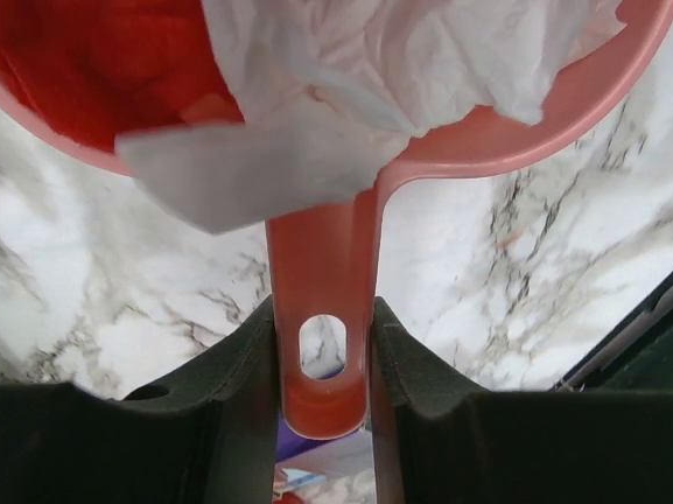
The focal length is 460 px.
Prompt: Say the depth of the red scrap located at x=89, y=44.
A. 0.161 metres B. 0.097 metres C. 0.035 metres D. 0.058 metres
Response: B

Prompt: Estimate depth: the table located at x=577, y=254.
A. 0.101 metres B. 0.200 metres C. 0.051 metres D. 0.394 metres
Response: B

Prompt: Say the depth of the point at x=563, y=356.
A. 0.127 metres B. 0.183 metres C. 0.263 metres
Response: C

